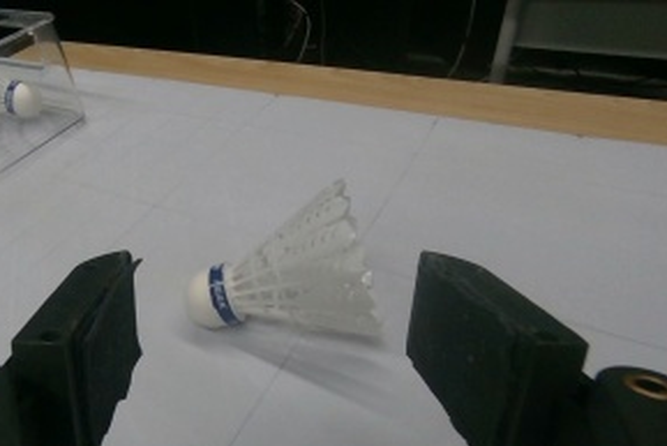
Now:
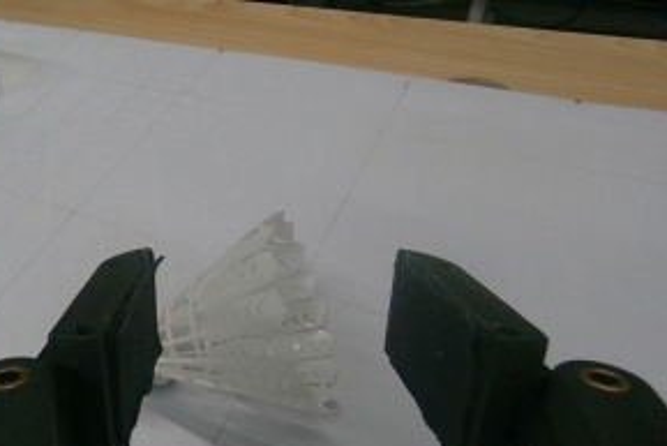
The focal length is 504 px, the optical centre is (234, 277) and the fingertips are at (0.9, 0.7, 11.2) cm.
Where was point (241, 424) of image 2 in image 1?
[304, 354]
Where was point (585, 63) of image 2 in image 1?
[585, 113]
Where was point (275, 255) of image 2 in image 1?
[335, 216]
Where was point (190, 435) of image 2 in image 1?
[260, 361]
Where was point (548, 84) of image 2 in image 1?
[554, 126]
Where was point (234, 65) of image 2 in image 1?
[288, 106]
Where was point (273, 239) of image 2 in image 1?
[335, 198]
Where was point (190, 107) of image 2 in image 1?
[252, 134]
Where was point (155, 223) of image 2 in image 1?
[226, 214]
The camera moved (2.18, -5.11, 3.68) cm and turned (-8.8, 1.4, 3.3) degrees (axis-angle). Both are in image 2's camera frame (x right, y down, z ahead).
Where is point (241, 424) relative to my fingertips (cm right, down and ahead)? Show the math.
In image 1: (304, 354)
Lens distortion: small
Corrected for the turn = (304, 354) rotated by (8.8, -1.4, -3.3) degrees = (293, 272)
Parallax in y = 272 − 424 = -152 px
Pixels from centre = 272 − 277 = -5 px
Depth = (focal length × move down − pixels from centre × move ahead) / parallax = (504 × (-5.11) − (-5) × 3.68) / (-152) = (-2575.44 − (-18.4)) / (-152) = -2557.04 / (-152) = 16.8 cm
Right of the camera = (x − centre x) × depth / focal length = (241 − 234) × 16.8 / 504 = 0.2 cm
Down from the camera = (y − centre y) × depth / focal length = (424 − 277) × 16.8 / 504 = 4.9 cm
From the fingertips = (right, down, depth) − fingertips = (0.2, 4.9, 16.8) − (0.9, 0.7, 11.2) = (-0.7, 4.2, 5.6) cm
Between the fingers? no
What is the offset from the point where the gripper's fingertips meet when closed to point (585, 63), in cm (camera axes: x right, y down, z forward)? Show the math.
In image 1: (585, 113)
Lens distortion: small
Corrected for the turn = (585, 113) rotated by (8.8, -1.4, -3.3) degrees = (577, 5)
Parallax in y = 5 − 63 = -58 px
Pixels from centre = 5 − 277 = -272 px
Depth = (focal length × move down − pixels from centre × move ahead) / parallax = (504 × (-5.11) − (-272) × 3.68) / (-58) = (-2575.44 − (-1000.96)) / (-58) = -1574.48 / (-58) = 27.1 cm
Right of the camera ≈ 19.1 cm
Down from the camera ≈ -11.7 cm
From the fingertips = (right, down, depth) − fingertips = (19.1, -11.7, 27.1) − (0.9, 0.7, 11.2) = (18.2, -12.4, 15.9) cm
Between the fingers? no
